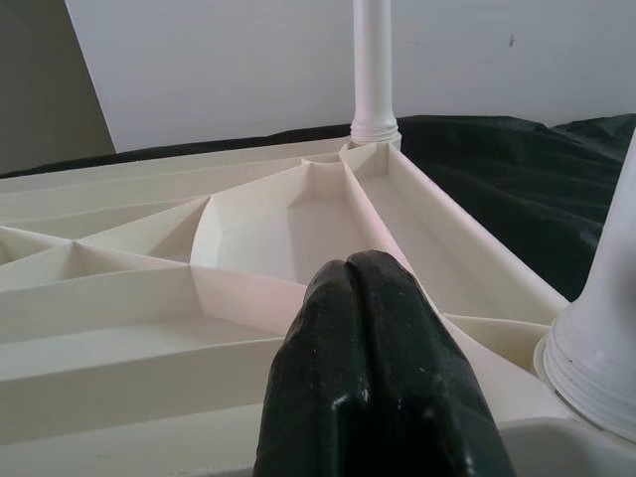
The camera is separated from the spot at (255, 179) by 288 millimeters.
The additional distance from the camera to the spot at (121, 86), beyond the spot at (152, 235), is 255 millimeters.
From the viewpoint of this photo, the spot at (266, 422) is 59 millimeters away.
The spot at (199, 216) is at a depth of 236 millimeters.
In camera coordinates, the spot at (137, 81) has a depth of 477 millimeters.
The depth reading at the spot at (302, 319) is 70 millimeters.
